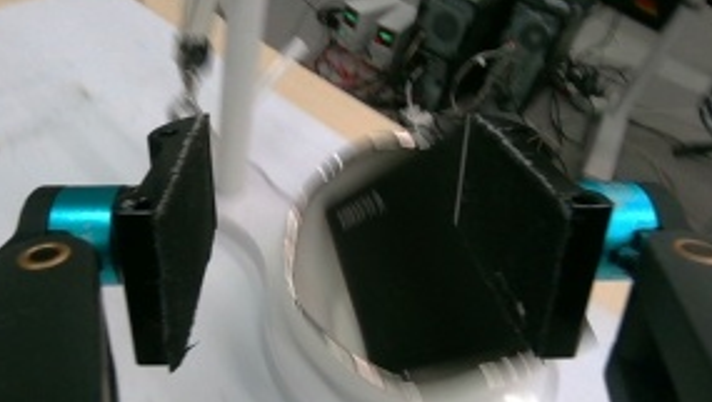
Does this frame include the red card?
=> nope
Answer this for the image: the flat black card at (398, 263) closer to the camera than the surface at (283, 38)? Answer 'null' if you can't see it.
=> yep
Find the real distance, not the image one, between the surface at (535, 68) and the surface at (573, 83).
=> approximately 0.33 meters
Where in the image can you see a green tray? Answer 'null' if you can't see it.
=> null
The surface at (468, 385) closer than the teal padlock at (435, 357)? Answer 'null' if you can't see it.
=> null
